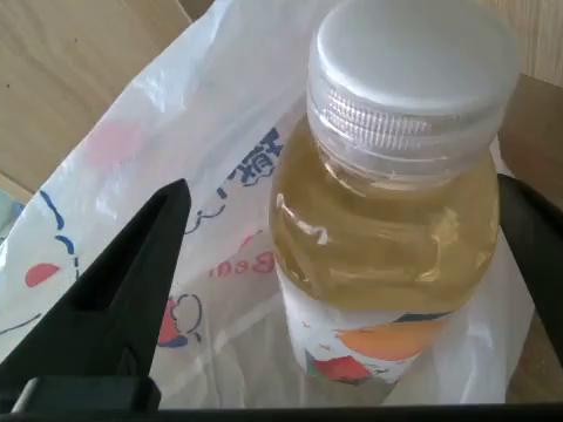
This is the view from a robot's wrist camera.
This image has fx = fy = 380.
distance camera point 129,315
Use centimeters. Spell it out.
nine centimetres

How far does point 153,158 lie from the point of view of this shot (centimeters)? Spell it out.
sixteen centimetres

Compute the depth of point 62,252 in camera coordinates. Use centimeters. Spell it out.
sixteen centimetres

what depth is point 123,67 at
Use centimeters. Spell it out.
forty-one centimetres

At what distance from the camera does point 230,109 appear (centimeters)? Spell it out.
sixteen centimetres

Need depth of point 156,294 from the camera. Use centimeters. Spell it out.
ten centimetres

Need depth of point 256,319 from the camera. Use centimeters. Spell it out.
twenty-two centimetres

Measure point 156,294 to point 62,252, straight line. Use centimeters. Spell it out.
eight centimetres

